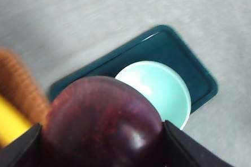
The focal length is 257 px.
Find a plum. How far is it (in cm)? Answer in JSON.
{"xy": [102, 145], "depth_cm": 9.2}
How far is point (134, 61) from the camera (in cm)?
46.2
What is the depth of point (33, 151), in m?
0.10
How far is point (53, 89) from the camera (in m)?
0.42
